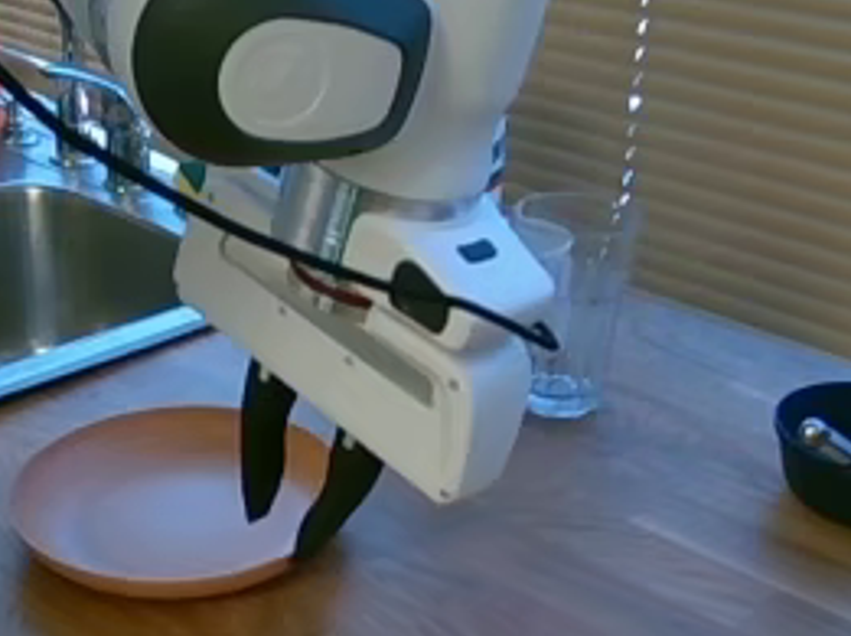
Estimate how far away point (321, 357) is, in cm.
59.4
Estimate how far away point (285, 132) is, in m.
0.46
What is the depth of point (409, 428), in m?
0.57
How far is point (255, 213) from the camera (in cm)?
59.6
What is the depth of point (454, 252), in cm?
52.8
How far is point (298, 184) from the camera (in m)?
0.54
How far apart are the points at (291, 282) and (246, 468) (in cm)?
11.4
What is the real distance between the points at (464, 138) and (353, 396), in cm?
12.9
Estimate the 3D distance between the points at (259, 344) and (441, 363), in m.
0.12
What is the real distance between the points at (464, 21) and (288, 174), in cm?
10.5
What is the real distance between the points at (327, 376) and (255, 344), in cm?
4.8
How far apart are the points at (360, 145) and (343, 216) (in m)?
0.05
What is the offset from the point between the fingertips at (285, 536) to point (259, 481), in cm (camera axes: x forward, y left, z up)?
-1.5, 1.3, 2.9
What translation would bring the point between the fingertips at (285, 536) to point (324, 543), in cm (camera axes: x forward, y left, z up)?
-3.0, -2.1, -0.3
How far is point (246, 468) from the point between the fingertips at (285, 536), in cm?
4.3
